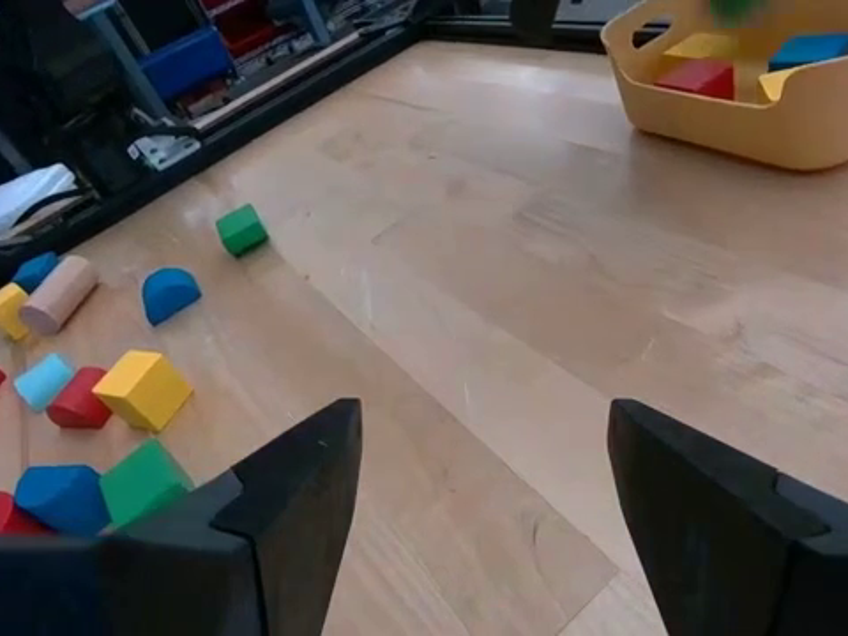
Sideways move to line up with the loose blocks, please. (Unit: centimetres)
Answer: 21.6 centimeters to the left
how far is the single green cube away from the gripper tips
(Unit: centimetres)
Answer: ~34.0 centimeters
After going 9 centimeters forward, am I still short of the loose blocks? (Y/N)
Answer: Y
